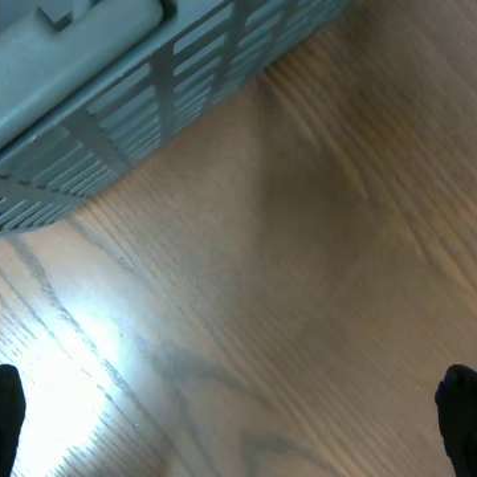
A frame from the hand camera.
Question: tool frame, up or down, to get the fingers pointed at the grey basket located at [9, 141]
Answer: Shift up.

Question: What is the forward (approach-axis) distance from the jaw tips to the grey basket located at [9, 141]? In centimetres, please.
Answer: Estimated 4.4cm.

